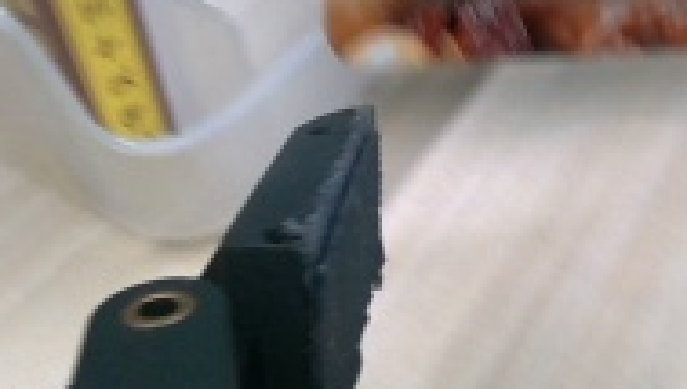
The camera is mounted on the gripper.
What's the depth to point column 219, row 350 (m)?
0.067
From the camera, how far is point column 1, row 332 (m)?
0.212
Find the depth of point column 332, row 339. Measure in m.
0.080
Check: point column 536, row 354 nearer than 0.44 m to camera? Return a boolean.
True
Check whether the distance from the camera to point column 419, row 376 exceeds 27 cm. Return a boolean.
False
